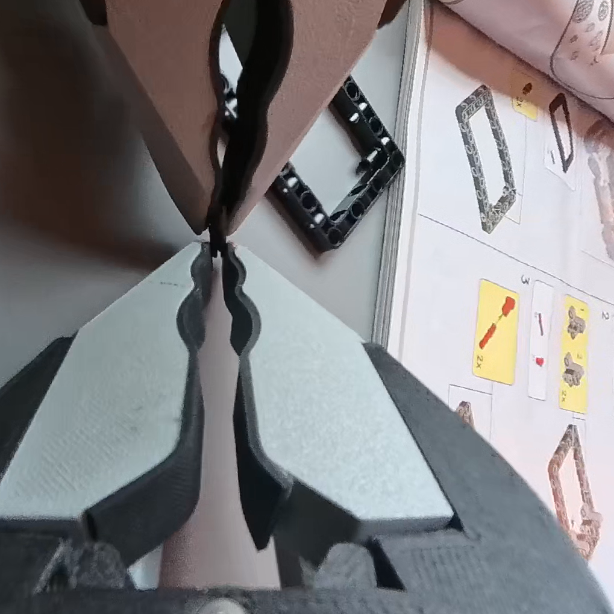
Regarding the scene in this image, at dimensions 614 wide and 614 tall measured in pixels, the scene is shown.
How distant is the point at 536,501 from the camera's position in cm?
7.5

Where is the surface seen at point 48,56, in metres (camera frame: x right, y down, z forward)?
(-0.073, -0.070, 0.122)

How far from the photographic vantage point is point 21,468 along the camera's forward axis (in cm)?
6.4

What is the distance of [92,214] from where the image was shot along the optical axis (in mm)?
127

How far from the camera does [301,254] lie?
0.17 meters

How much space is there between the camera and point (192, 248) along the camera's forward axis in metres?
0.12

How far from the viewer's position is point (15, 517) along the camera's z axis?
2.30 inches

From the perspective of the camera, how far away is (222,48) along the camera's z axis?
16.1 cm

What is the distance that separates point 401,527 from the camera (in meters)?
0.07

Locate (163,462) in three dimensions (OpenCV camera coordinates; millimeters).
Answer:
(-22, 23, 69)

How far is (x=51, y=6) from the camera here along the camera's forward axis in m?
0.12

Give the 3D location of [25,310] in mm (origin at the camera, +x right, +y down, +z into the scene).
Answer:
(-74, 1, 114)
